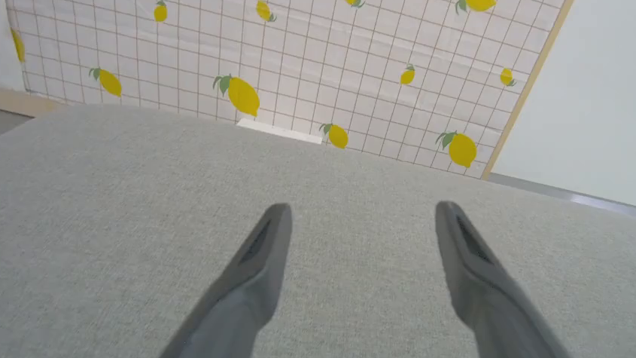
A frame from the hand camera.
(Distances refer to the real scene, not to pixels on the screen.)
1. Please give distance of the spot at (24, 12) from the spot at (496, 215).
113.8 centimetres
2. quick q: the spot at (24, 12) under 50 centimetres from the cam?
no
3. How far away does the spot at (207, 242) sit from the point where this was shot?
27.6 centimetres
